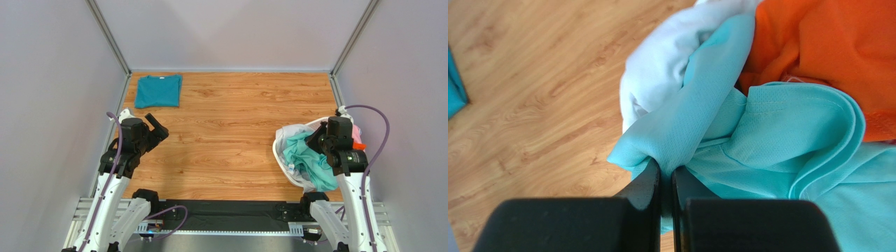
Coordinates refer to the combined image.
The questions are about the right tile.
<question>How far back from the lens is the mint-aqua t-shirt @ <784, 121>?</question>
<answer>Maybe 7.0 in.</answer>
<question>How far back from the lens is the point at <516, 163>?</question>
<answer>Maybe 20.0 in.</answer>
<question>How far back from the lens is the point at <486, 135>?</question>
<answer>Maybe 21.2 in.</answer>
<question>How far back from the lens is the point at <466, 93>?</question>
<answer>Maybe 21.5 in.</answer>
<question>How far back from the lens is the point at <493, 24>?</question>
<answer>Maybe 18.9 in.</answer>
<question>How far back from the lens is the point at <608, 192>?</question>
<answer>Maybe 16.3 in.</answer>
